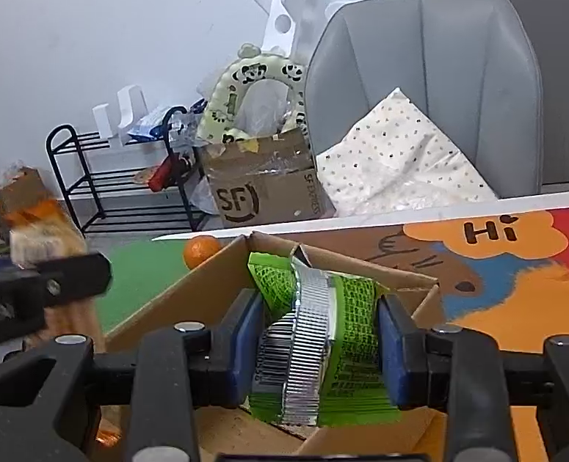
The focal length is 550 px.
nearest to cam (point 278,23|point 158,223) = Point 278,23
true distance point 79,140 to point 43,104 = 0.26 m
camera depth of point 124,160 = 2.39 m
